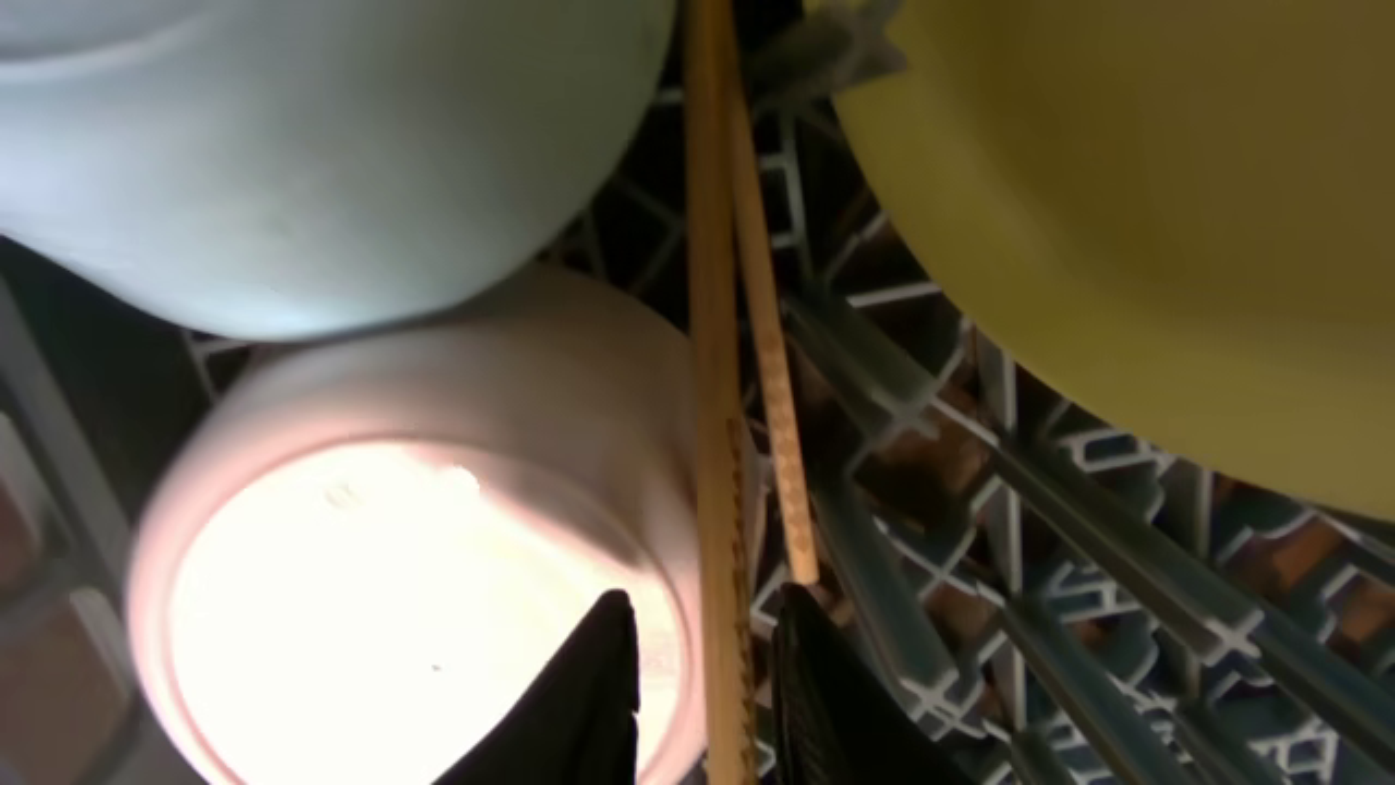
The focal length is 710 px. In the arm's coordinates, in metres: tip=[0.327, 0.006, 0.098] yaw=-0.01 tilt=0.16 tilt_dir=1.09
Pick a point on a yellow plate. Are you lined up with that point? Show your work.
Yellow plate: at (1125, 153)
Where the gripper would land: (683, 587)
Offset right in the picture ≈ 0.069 m
Offset up in the picture ≈ 0.065 m
Picture right, in the arm's axes = (cos(yaw), sin(yaw)) = (cos(-0.01), sin(-0.01)) = (1.000, -0.010)
Picture up, in the arm's axes = (-sin(yaw), cos(yaw)) = (0.010, 1.000)
Move = offset right * picture right + offset up * picture up = 0.069 * (1.000, -0.010) + 0.065 * (0.010, 1.000) = (0.070, 0.064) m
Goal = tip + move = (0.327, 0.006) + (0.070, 0.064) = (0.397, 0.070) m
Length of the move = sqrt(0.070^2 + 0.064^2) = 0.095 m
Lined up (within 0.02 m)? 0.095 >= 0.02, so no
